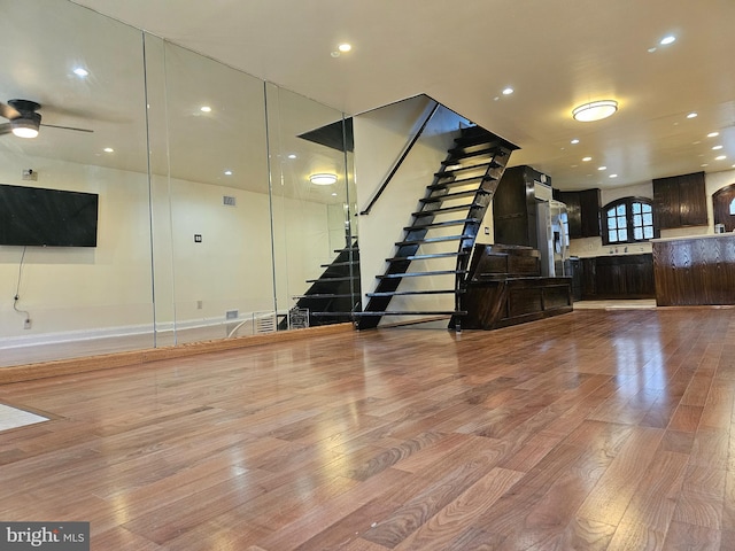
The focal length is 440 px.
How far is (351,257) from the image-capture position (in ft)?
18.3

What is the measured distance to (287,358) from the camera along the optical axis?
3.37 metres

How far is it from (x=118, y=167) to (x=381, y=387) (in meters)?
4.63

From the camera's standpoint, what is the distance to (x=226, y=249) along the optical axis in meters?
5.92

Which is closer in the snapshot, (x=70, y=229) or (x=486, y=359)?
(x=486, y=359)

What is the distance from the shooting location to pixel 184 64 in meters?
4.13

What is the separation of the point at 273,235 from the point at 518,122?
3689mm

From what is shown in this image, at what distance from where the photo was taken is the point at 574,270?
1038 cm

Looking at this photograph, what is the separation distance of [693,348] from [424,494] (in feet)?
9.59

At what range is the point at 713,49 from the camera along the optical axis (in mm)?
4246

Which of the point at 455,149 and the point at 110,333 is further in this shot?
the point at 455,149

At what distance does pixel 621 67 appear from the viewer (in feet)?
14.9

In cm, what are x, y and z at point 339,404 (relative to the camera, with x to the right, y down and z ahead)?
(-12, 56, 191)

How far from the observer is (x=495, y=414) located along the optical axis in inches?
65.2

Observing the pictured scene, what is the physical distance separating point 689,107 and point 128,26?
6536mm

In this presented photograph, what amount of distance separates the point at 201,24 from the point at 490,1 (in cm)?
230

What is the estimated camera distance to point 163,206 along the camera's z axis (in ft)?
15.8

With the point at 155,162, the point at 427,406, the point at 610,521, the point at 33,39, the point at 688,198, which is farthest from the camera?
the point at 688,198

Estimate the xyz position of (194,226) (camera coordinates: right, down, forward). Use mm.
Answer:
(-2248, -635, 5684)

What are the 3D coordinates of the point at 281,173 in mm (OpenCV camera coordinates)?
(-1056, -1255, 5395)

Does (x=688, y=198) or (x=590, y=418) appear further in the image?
(x=688, y=198)

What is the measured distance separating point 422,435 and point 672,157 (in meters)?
9.19

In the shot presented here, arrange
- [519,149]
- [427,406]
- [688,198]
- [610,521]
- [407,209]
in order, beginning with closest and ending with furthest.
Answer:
[610,521] → [427,406] → [407,209] → [519,149] → [688,198]
